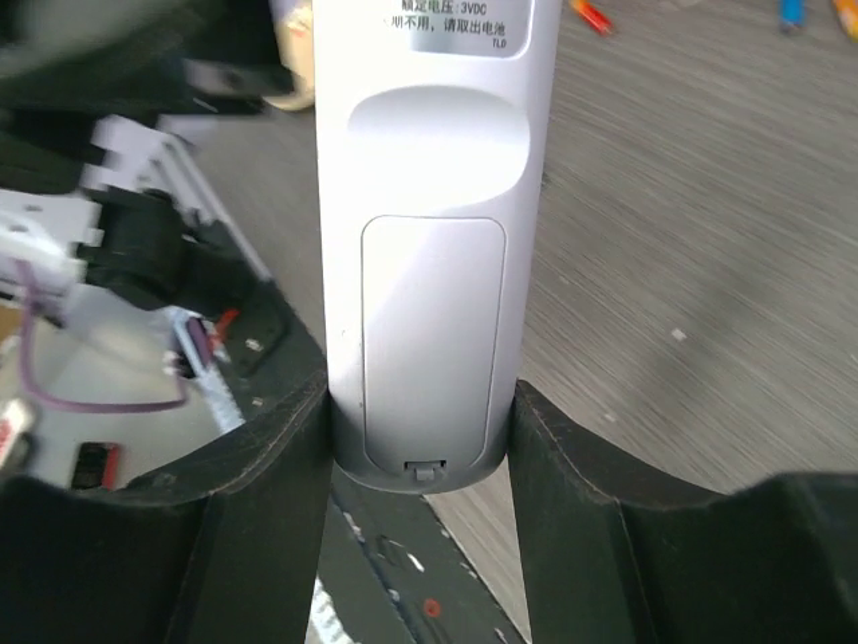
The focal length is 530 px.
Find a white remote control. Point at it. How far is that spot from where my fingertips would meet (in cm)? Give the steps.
Where the fingertips would meet: at (421, 385), depth ≈ 14.9 cm
White remote control: at (433, 87), depth ≈ 9.0 cm
Ahead = object depth − fingertip depth = 9.0 − 14.9 = -5.9 cm
Right of the fingertips ≈ 0.3 cm
Down from the fingertips ≈ -5.8 cm
Straight-line distance = √(ahead² + right² + down²) = √((-5.9)² + 0.3² + (-5.8)²) = 8.3 cm
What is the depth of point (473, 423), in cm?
11.8
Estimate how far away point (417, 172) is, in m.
0.096
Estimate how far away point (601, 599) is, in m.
0.066
